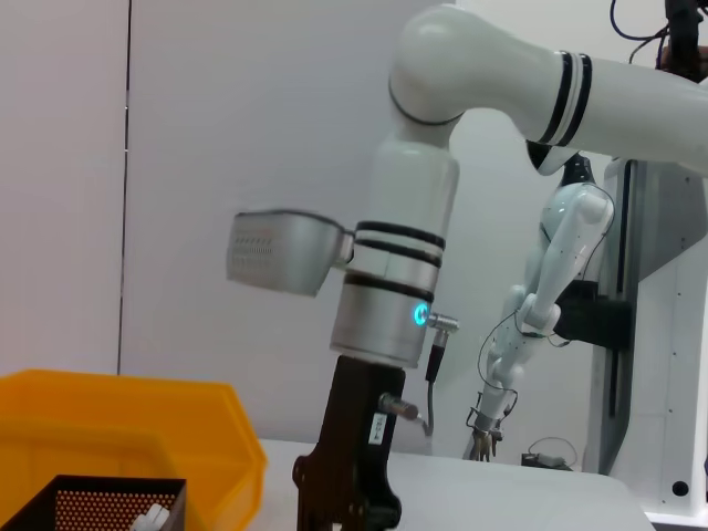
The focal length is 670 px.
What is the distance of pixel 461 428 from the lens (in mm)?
2294

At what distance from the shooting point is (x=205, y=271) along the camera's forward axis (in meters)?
0.839

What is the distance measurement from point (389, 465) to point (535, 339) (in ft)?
4.024

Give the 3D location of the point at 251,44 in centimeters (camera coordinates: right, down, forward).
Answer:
(-11.5, -27.2, 82.2)

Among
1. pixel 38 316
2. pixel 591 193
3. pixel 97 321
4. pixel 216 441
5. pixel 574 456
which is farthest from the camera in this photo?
pixel 574 456

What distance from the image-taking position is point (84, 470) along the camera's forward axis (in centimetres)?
43.2

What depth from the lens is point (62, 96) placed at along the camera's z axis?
70.4cm

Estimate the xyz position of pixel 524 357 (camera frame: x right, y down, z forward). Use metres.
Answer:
(0.495, 0.248, 1.877)

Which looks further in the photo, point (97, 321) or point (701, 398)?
point (701, 398)

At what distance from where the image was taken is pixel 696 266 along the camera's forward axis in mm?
1826

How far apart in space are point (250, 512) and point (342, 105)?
0.486m

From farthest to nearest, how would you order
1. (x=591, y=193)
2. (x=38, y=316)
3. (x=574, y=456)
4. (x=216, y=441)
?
(x=574, y=456)
(x=591, y=193)
(x=38, y=316)
(x=216, y=441)

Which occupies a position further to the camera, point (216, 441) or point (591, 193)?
point (591, 193)

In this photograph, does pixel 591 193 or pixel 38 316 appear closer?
pixel 38 316

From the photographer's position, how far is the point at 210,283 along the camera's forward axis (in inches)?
33.04

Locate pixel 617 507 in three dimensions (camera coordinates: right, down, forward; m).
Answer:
(0.257, 0.226, 0.645)

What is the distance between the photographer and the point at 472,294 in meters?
2.243

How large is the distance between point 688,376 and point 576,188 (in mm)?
592

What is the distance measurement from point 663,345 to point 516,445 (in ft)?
1.990

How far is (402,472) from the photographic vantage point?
27.83 inches

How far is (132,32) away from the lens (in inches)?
32.84

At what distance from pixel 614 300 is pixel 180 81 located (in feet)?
4.936

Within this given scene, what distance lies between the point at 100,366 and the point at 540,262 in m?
1.448
